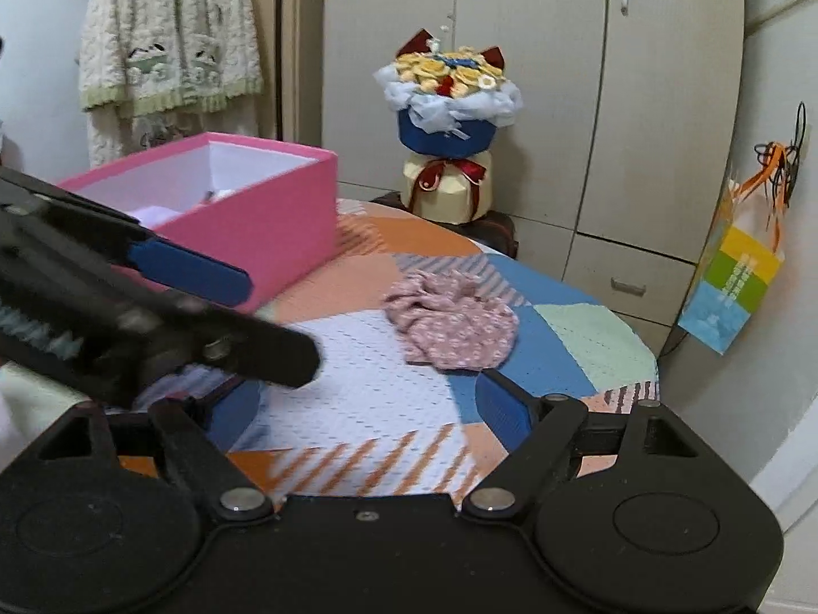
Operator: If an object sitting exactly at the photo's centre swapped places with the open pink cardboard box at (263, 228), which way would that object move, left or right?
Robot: left
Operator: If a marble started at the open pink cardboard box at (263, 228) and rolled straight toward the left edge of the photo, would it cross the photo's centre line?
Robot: no
